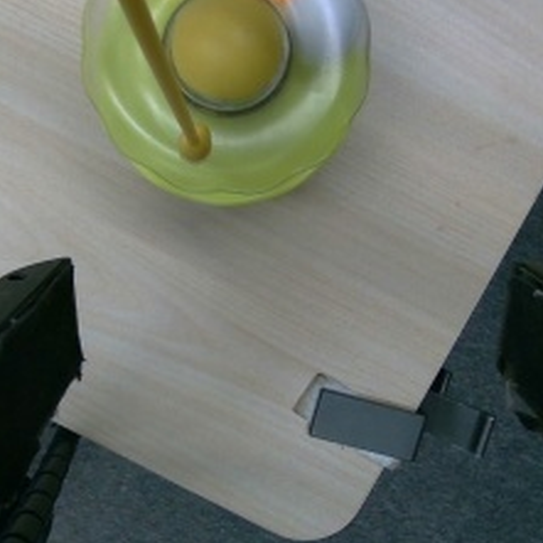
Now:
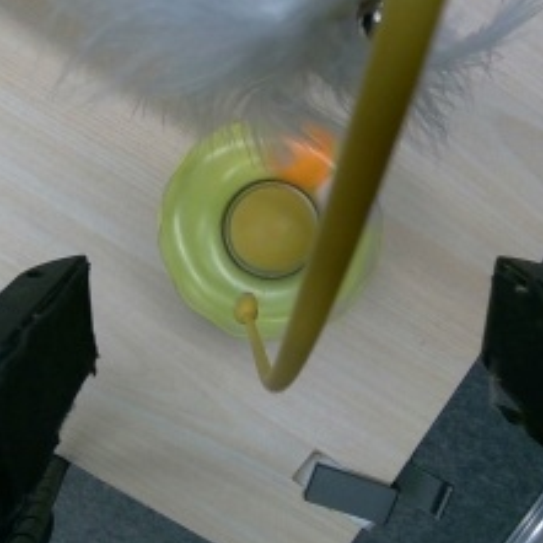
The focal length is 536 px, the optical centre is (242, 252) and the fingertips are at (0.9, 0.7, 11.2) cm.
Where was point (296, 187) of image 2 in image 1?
out of view
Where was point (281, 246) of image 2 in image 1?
[239, 66]
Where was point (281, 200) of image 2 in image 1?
[233, 4]
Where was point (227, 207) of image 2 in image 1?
[165, 32]
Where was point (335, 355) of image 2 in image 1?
[332, 250]
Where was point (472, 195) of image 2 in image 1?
[489, 37]
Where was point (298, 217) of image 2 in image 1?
[259, 27]
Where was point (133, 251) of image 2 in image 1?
[78, 139]
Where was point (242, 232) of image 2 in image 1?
[185, 47]
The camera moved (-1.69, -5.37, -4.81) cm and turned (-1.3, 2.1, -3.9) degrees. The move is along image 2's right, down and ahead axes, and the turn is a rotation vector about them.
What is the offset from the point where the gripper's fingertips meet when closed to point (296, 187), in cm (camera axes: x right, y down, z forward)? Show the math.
Match in image 1: out of view, so can't triangulate
Depth ≈ 19.7 cm
Right of the camera = (x − centre x) × depth ÷ focal length = (296 − 242) × 19.7 ÷ 536 = 2.0 cm
Down from the camera = (y − centre y) × depth ÷ focal length = (187 − 252) × 19.7 ÷ 536 = -2.4 cm
From the fingertips = (right, down, depth) − fingertips = (2.0, -2.4, 19.7) − (0.9, 0.7, 11.2) = (1.1, -3.1, 8.5) cm
Is that point where the fingertips would close? no
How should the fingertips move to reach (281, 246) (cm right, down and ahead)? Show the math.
Match in image 1: (239, 66)
Lens distortion: small
With the camera's turn undone = (239, 66) rotated by (1.3, -2.1, 3.9) degrees = (232, 52)
Shift in y = 52 − 246 = -194 px
Pixels from centre = 52 − 252 = -200 px
Depth = (focal length × move down − pixels from centre × move ahead) ÷ shift = (536 × (-5.37) − (-200) × (-4.81)) ÷ (-194) = (-2878.32 − 962) ÷ (-194) = -3840.32 ÷ (-194) = 19.8 cm
Right of the camera = (x − centre x) × depth ÷ focal length = (281 − 242) × 19.8 ÷ 536 = 1.4 cm
Down from the camera = (y − centre y) × depth ÷ focal length = (246 − 252) × 19.8 ÷ 536 = -0.2 cm
From the fingertips = (right, down, depth) − fingertips = (1.4, -0.2, 19.8) − (0.9, 0.7, 11.2) = (0.5, -0.9, 8.6) cm
Is that point where the fingertips would close? no
